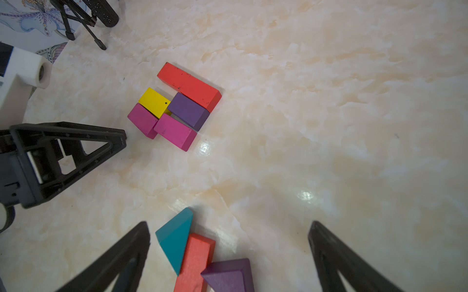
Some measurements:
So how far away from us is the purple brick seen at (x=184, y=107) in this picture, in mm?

I'd estimate 234 mm.

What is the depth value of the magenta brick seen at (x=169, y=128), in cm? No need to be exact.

Close to 23 cm.

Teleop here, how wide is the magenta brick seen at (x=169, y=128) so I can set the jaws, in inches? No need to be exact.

Around 1 in across.

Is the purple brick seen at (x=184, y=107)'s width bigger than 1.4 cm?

yes

